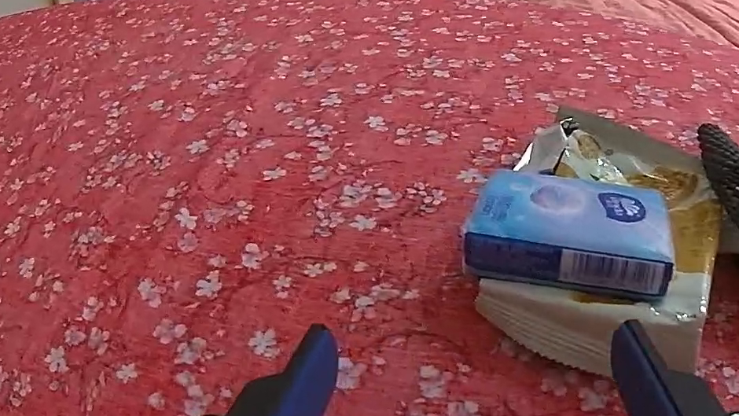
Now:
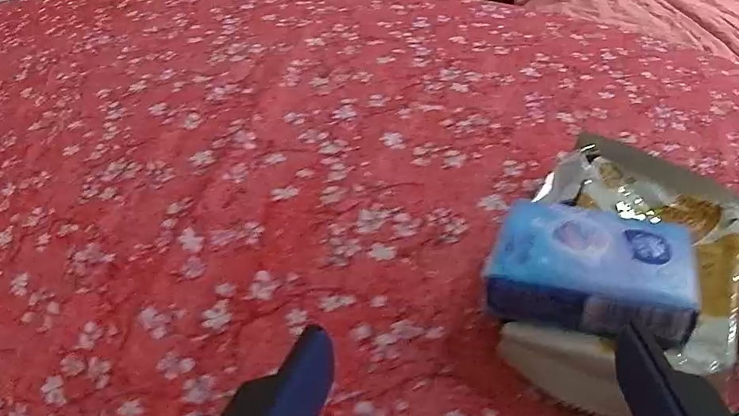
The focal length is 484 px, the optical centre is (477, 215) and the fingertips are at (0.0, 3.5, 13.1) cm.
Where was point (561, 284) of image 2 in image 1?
[536, 239]
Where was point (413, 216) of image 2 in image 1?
[394, 190]
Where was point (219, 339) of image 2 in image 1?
[211, 305]
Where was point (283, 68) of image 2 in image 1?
[273, 63]
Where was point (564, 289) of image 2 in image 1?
[538, 244]
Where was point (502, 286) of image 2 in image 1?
[478, 242]
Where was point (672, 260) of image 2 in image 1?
[646, 218]
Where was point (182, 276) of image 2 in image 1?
[177, 251]
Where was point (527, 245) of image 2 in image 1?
[503, 206]
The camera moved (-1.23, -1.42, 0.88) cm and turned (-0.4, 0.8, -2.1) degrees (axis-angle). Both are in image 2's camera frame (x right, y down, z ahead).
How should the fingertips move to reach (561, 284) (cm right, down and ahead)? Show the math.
Match in image 1: (536, 239)
Lens distortion: small
Without the rotation = (536, 239) rotated by (0.4, -0.8, 2.1) degrees = (528, 238)
Shift in y = 238 − 284 = -46 px
Pixels from centre = 238 − 215 = 23 px
Depth = (focal length × move down − pixels from centre × move ahead) / shift = (484 × (-1.42) − 23 × 0.88) / (-46) = (-687.28 − 20.24) / (-46) = -707.52 / (-46) = 15.4 cm
Right of the camera = (x − centre x) × depth / focal length = (561 − 477) × 15.4 / 484 = 2.7 cm
Down from the camera = (y − centre y) × depth / focal length = (284 − 215) × 15.4 / 484 = 2.2 cm
Offset = (right, down, depth) − fingertips = (2.7, 2.2, 15.4) − (0.0, 3.5, 13.1) = (2.7, -1.3, 2.3) cm
Between the fingers? no
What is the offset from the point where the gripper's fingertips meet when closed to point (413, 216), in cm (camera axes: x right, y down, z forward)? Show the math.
Match in image 1: (394, 190)
Lens distortion: small
Without the rotation = (394, 190) rotated by (0.4, -0.8, 2.1) degrees = (388, 183)
Shift in y = 183 − 216 = -33 px
Pixels from centre = 183 − 215 = -32 px
Depth = (focal length × move down − pixels from centre × move ahead) / shift = (484 × (-1.42) − (-32) × 0.88) / (-33) = (-687.28 − (-28.16)) / (-33) = -659.12 / (-33) = 20.0 cm
Right of the camera = (x − centre x) × depth / focal length = (413 − 477) × 20.0 / 484 = -2.6 cm
Down from the camera = (y − centre y) × depth / focal length = (216 − 215) × 20.0 / 484 = 0.0 cm
Offset = (right, down, depth) − fingertips = (-2.6, 0.0, 20.0) − (0.0, 3.5, 13.1) = (-2.6, -3.5, 6.9) cm
Between the fingers? no
